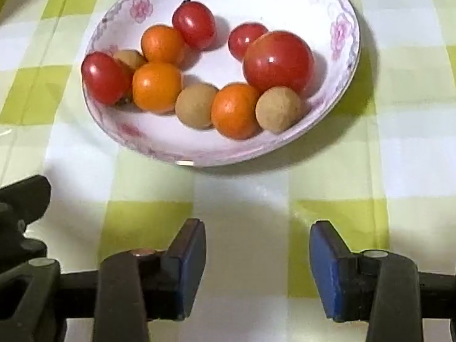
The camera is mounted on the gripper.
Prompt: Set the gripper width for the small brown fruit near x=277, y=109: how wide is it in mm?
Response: About 27 mm

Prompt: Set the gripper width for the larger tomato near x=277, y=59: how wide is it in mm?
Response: About 42 mm

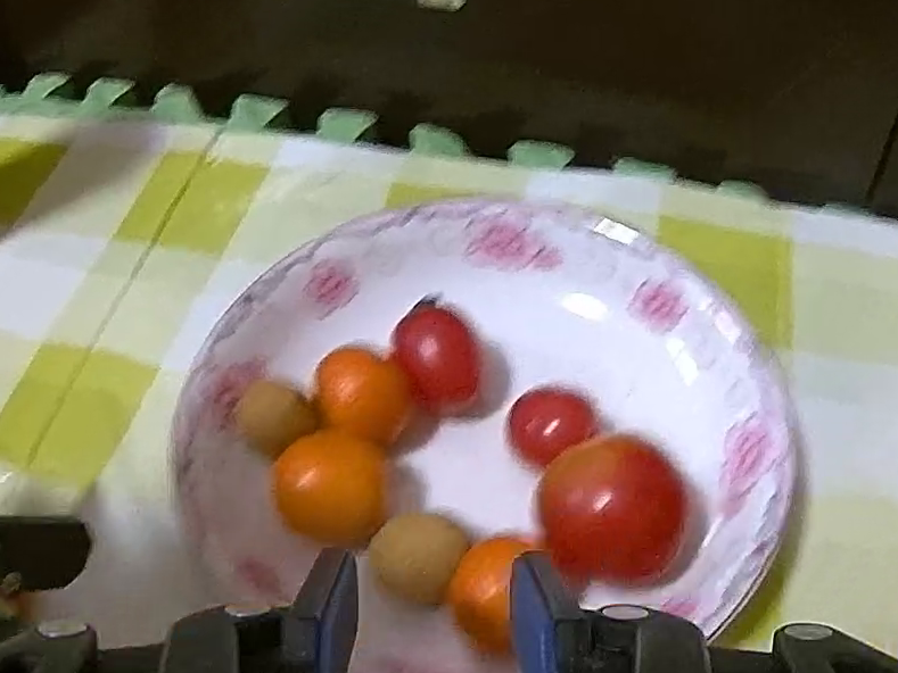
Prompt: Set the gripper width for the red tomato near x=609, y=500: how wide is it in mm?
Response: About 40 mm

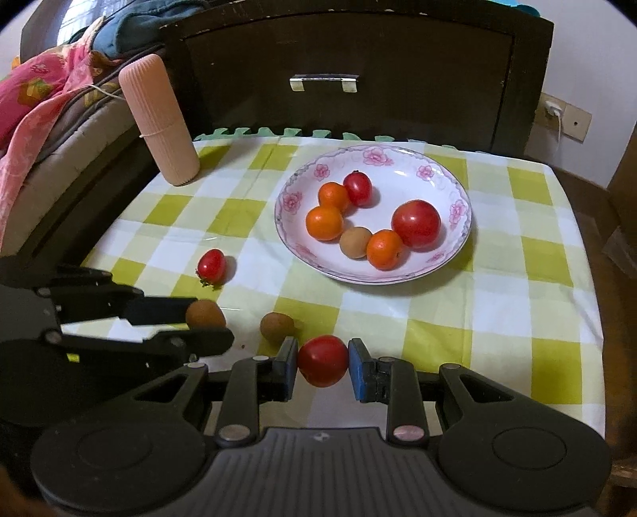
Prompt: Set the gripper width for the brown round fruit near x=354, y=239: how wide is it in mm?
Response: About 24 mm

